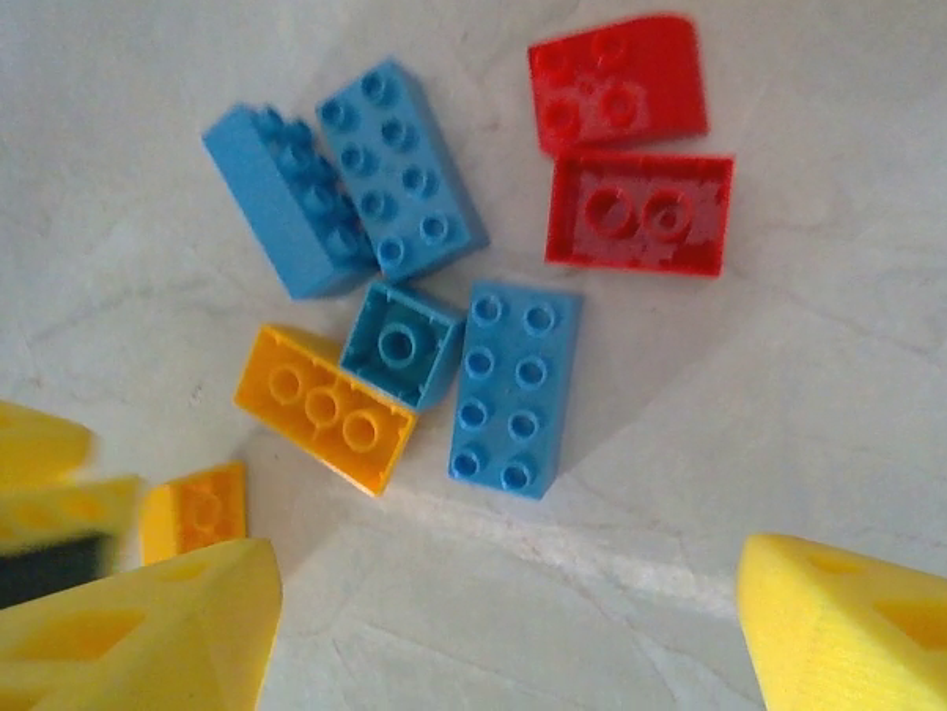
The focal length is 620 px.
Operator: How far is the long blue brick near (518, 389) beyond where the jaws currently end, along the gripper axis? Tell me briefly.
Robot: Around 9.2 centimeters forward.
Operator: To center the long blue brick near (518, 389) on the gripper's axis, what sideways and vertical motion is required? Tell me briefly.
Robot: Go 0.5 centimeters to the right and 2.4 centimeters down.
